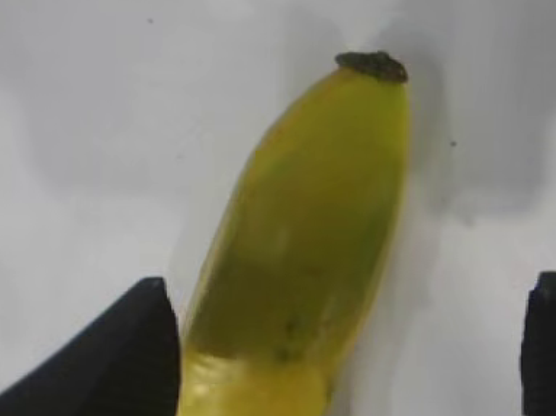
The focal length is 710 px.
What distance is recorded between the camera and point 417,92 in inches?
5.79

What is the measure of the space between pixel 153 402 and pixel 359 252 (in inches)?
1.66

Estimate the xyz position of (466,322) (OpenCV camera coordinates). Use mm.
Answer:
(42, 26, 160)

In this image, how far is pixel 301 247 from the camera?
0.415 feet

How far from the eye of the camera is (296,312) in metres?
0.128

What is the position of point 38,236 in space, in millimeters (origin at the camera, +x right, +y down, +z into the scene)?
(-55, 6, 174)

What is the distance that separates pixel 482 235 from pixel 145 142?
7.7 centimetres

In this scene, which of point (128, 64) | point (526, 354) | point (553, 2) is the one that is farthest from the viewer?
point (128, 64)

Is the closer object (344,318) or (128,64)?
(344,318)

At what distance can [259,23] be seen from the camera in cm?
15.0

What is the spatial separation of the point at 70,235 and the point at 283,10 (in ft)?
0.238

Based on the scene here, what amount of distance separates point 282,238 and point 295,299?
0.036 ft

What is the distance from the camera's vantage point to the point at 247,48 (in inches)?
5.97

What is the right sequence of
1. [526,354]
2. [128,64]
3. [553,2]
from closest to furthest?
[526,354], [553,2], [128,64]

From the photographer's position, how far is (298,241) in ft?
0.414

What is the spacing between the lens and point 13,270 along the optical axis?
17.8 cm

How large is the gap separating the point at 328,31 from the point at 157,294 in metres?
0.068

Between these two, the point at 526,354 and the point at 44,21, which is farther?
the point at 44,21

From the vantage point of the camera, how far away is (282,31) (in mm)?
149

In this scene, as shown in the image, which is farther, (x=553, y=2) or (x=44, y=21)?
(x=44, y=21)

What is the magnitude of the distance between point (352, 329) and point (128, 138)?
0.068m

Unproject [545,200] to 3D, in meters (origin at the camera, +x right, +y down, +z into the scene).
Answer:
(0.057, -0.001, 0.148)

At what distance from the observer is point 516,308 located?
0.513 ft
